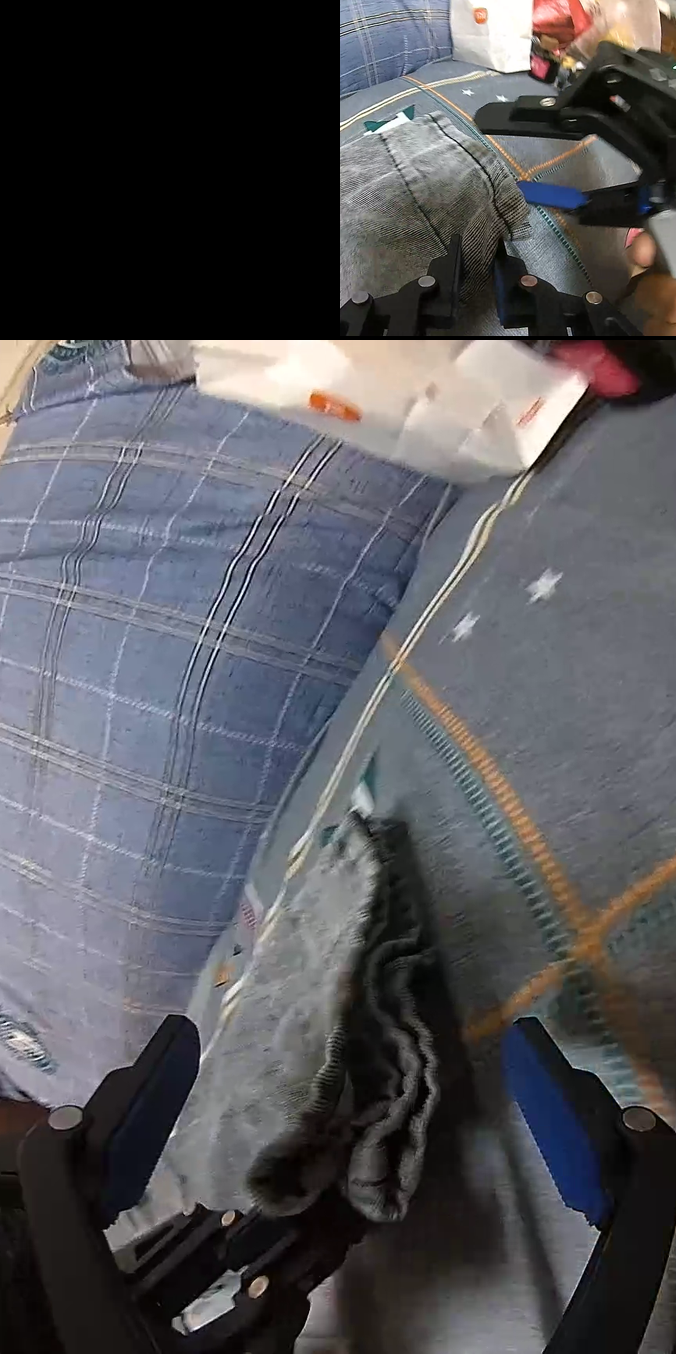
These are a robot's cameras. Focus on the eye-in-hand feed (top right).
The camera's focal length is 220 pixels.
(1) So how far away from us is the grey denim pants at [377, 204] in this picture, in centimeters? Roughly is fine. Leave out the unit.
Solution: 12
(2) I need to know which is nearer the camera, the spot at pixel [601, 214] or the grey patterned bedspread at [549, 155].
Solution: spot at pixel [601, 214]
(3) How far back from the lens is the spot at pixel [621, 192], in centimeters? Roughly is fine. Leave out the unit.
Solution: 14
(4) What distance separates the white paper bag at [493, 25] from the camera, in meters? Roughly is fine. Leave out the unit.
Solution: 0.33
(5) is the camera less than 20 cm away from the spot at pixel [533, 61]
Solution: no
